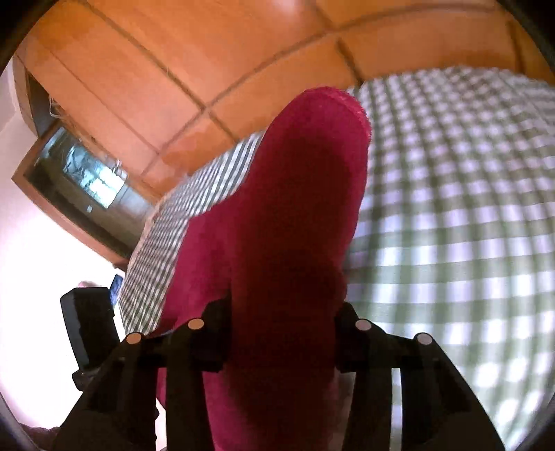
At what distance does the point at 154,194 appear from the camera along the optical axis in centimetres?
109.5

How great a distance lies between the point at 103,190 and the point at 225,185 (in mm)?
2967

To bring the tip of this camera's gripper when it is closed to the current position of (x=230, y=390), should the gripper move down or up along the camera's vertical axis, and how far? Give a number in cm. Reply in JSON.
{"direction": "down", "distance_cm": 3.1}

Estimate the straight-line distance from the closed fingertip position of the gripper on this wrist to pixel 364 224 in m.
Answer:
0.097

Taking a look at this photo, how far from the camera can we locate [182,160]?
2.382 feet

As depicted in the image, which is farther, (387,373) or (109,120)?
(109,120)

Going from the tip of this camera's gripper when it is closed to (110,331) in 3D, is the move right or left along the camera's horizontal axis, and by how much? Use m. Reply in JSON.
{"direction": "left", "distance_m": 0.198}

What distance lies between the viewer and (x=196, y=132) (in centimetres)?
57.4

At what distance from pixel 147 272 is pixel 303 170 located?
1.582 ft

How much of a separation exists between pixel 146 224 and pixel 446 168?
848 mm

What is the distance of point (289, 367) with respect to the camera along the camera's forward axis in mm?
72

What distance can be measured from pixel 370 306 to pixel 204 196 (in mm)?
414

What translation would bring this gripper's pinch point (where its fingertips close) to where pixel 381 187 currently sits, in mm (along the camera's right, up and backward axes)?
(97, 77, -52)

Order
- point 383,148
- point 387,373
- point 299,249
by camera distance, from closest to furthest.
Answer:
point 387,373, point 299,249, point 383,148

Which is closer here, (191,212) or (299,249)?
(299,249)

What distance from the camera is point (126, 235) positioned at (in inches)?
102.26

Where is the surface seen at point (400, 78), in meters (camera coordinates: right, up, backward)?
(0.200, 0.246, -0.234)

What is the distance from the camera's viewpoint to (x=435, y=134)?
0.164 metres

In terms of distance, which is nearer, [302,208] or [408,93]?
[302,208]

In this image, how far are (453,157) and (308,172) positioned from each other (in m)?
0.156

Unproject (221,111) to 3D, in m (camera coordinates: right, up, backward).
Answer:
(-0.142, 0.311, -0.483)

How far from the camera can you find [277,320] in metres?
0.083

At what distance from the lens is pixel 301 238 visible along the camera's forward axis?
102 mm

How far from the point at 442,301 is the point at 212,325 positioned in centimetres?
13.5

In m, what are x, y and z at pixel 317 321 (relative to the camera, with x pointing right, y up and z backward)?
(0.018, -0.038, -0.084)

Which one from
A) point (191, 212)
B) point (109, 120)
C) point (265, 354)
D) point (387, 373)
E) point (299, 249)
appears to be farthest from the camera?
point (109, 120)

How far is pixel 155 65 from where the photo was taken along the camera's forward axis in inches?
14.64
